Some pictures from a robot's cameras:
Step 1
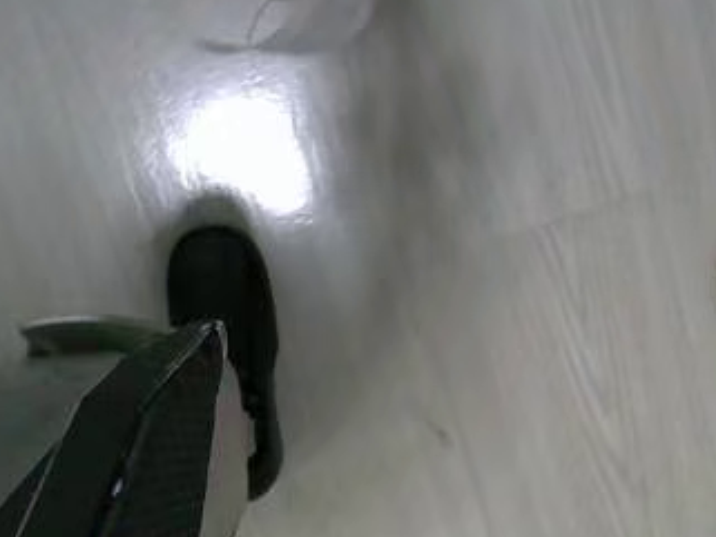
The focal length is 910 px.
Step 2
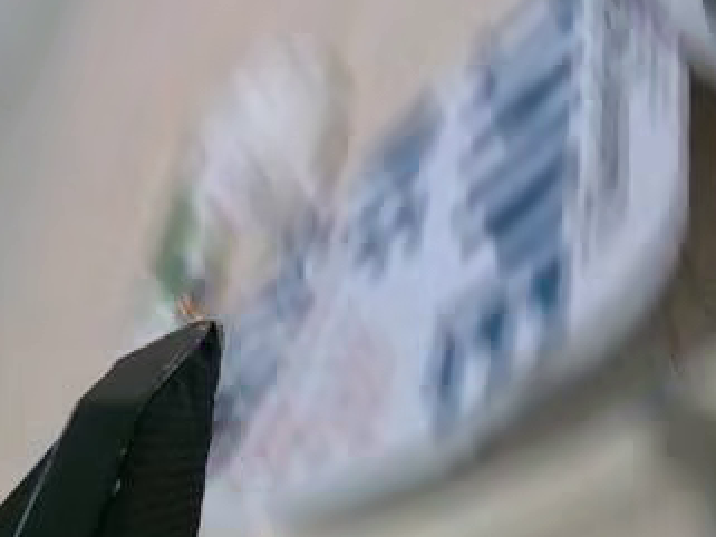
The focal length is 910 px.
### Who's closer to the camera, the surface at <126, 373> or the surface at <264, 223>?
The surface at <126, 373>.

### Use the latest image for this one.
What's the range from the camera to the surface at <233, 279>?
357 mm.

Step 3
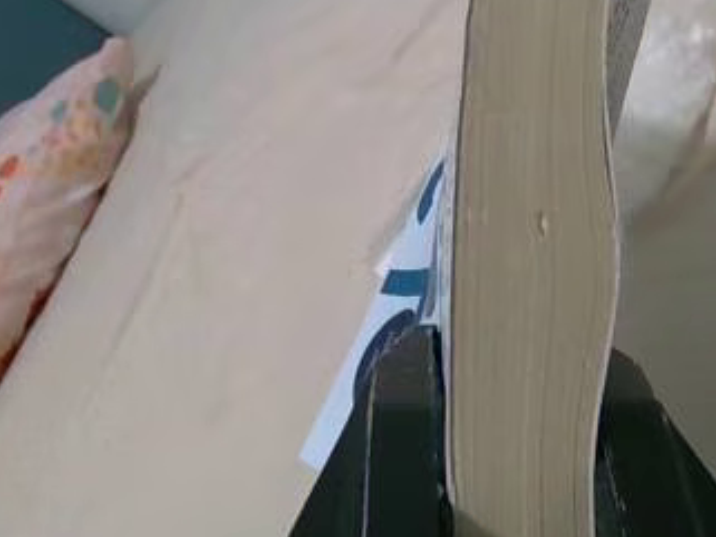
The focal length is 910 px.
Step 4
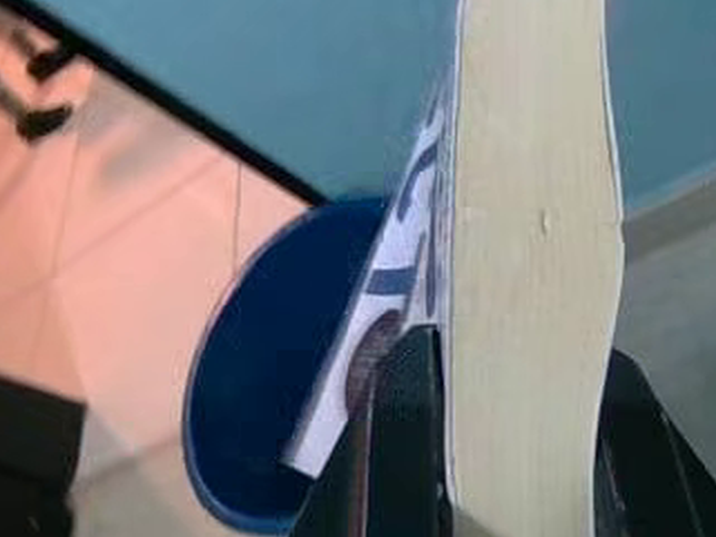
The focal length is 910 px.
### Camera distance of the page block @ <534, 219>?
73 mm.

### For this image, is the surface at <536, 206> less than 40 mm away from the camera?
No.

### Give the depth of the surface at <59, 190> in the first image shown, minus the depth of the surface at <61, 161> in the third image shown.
-585 mm.

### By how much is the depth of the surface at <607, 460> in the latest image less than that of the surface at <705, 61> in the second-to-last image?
256 mm.

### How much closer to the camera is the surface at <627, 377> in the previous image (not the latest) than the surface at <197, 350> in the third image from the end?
21 mm.

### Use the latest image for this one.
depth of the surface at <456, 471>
72 mm.

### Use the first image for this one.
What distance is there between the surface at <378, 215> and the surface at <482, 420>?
169 mm.

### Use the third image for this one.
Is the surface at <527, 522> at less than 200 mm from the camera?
Yes.

